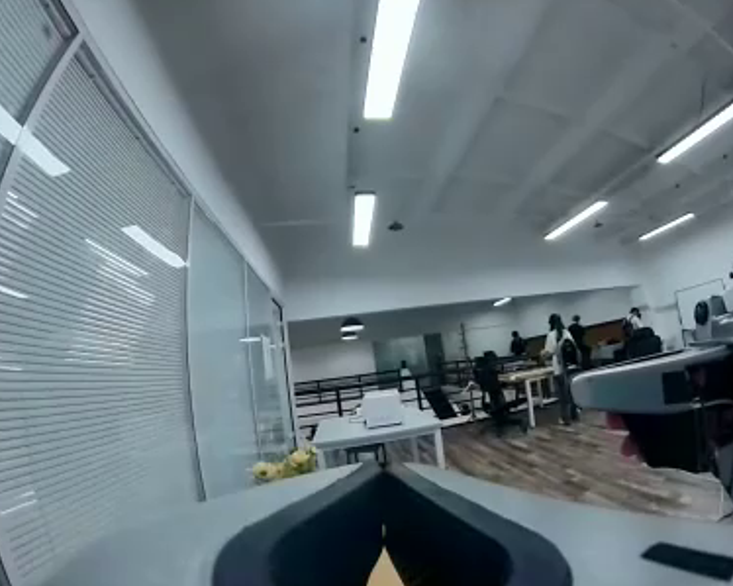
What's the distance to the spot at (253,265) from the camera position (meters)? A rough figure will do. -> 3.0
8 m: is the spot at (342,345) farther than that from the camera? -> no
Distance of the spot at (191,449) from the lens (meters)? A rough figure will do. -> 1.2
